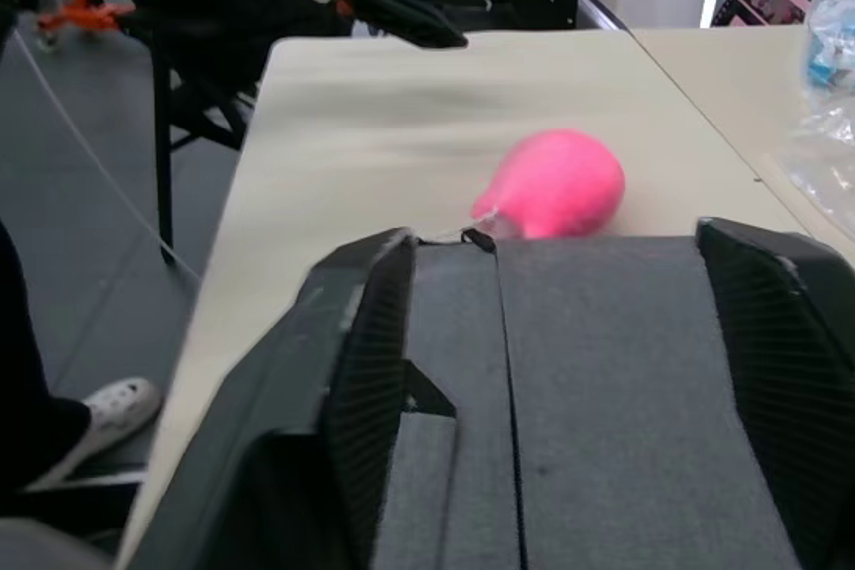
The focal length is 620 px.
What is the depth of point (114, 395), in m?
1.045
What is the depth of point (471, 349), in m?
0.263
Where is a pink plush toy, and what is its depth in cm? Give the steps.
Location: (555, 186)
Edge pixels: (491, 184), (624, 184)
Apparent size = 624 - 491 = 133 px
True size ~ 8.1 cm
Distance = focal length * true size / apparent size = 620 * 8.1 / 133 = 37.8 cm
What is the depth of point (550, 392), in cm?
24.4
